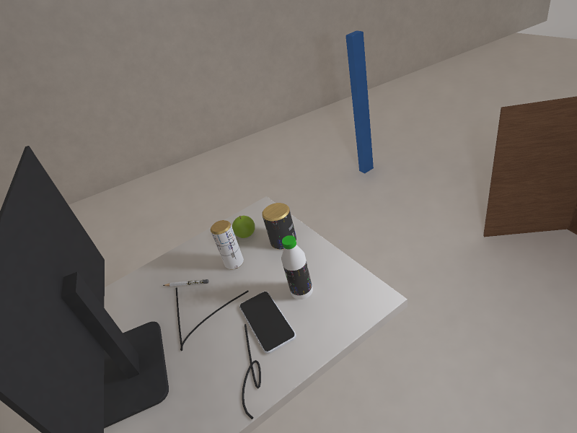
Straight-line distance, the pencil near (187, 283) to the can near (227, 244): 15.7 cm.
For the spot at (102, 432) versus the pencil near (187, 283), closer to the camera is the spot at (102, 432).
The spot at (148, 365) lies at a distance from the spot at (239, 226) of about 42.2 cm.
